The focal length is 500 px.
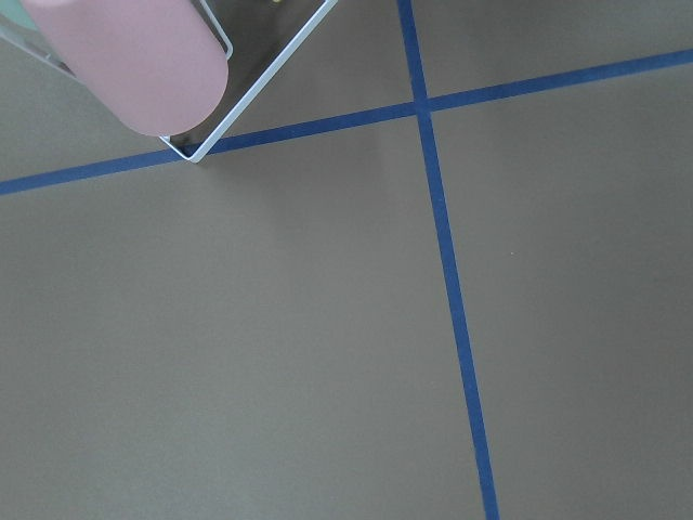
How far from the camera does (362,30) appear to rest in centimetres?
36.3

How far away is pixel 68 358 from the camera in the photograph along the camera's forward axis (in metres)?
0.383

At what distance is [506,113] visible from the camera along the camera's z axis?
361 mm

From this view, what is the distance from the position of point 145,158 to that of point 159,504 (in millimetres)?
262

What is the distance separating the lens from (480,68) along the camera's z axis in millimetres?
360

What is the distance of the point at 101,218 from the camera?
37.8 cm

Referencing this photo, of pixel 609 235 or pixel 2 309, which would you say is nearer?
pixel 609 235

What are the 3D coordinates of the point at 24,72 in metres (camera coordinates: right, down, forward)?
(-0.242, -0.143, 0.376)

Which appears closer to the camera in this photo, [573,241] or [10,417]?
[573,241]

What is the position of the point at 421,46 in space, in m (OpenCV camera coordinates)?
(0.054, -0.156, 0.362)

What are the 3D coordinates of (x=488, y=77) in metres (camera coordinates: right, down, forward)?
(0.101, -0.133, 0.360)

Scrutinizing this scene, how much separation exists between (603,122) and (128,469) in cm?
43.5

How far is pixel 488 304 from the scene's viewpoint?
1.205 ft

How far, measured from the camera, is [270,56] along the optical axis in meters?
0.365

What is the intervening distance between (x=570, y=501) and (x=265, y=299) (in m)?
0.269

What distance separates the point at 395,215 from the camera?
0.368 metres

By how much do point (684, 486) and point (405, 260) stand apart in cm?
26.3

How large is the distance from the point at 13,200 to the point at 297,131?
0.222 meters

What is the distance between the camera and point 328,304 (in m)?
0.373

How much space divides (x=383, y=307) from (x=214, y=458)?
17.2 centimetres
